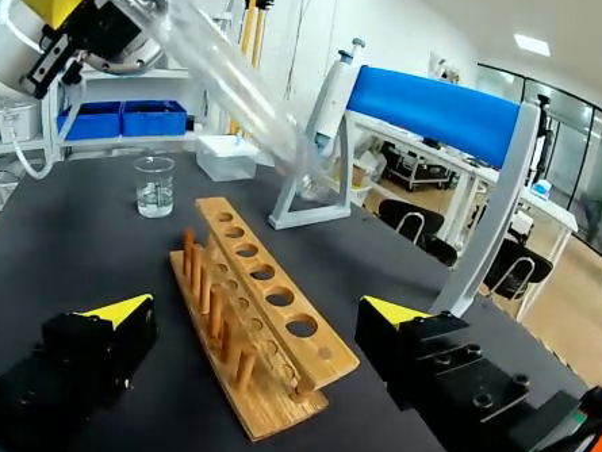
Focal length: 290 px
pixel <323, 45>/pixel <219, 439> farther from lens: Pixel <323, 45>.
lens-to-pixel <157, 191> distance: 38cm.
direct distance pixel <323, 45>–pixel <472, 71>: 394cm.
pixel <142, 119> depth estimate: 142cm.
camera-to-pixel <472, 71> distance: 434cm.
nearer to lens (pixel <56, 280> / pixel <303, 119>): Pixel <56, 280>.
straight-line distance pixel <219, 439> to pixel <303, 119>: 292cm.
